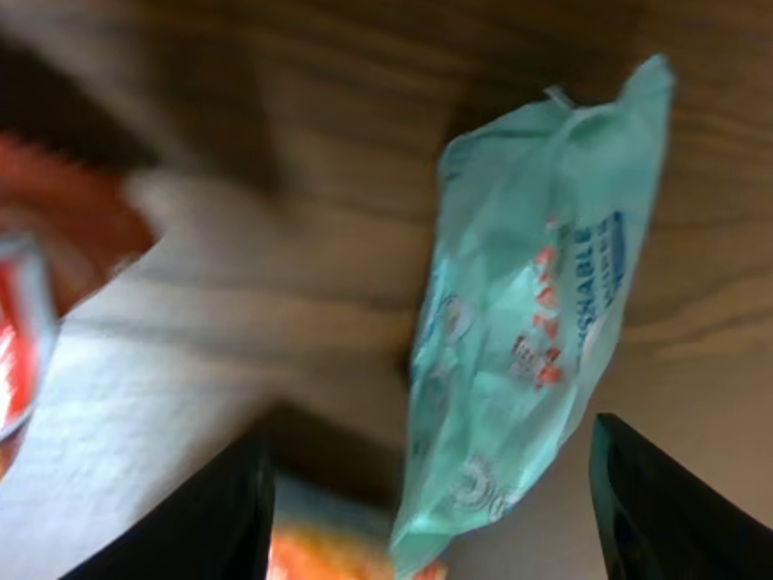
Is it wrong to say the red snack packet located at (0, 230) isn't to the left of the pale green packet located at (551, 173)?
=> yes
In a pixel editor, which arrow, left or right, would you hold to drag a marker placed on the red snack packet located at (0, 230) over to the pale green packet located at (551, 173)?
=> right
